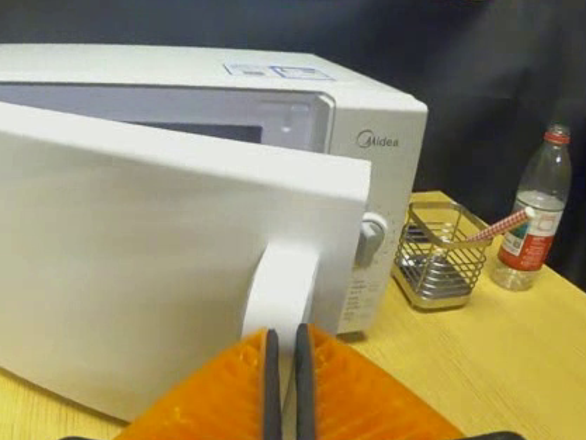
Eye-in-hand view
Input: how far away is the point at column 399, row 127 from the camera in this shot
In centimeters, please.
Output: 30.1 cm
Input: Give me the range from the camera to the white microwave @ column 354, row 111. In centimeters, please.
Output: 28.7 cm
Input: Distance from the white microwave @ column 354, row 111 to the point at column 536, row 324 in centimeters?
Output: 34.6 cm
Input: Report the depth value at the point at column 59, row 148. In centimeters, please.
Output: 15.7 cm
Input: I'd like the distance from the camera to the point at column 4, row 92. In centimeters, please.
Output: 24.0 cm
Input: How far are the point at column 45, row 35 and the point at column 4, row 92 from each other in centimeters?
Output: 37.2 cm
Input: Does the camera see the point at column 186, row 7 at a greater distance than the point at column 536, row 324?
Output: yes
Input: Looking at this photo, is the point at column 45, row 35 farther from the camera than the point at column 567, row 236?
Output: no
